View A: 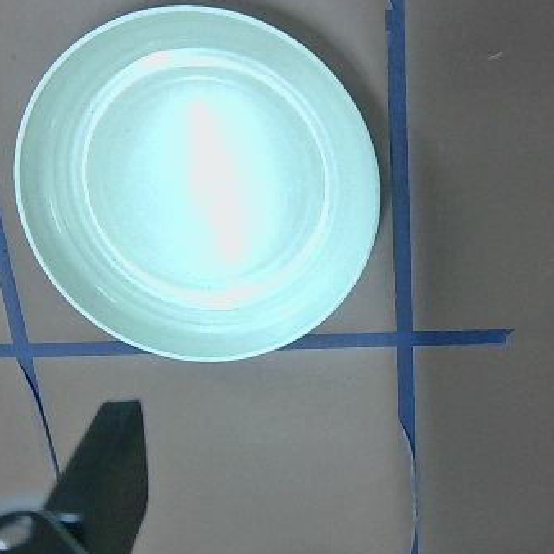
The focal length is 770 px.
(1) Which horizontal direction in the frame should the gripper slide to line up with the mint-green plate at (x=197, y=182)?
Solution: left
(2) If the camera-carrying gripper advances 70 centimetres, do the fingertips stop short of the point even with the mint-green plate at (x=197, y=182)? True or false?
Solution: false
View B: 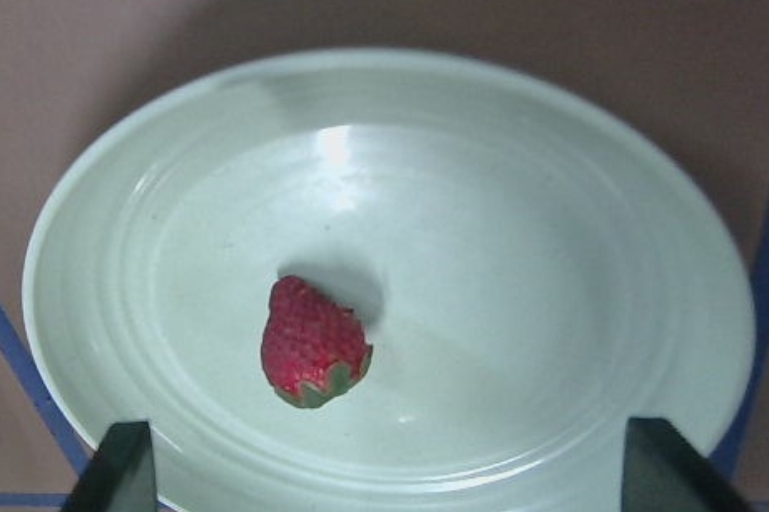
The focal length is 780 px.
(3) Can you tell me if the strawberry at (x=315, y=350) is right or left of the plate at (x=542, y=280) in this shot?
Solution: left
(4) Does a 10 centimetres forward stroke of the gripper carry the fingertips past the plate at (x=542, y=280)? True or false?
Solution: true
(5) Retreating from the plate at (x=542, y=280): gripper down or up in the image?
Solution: down
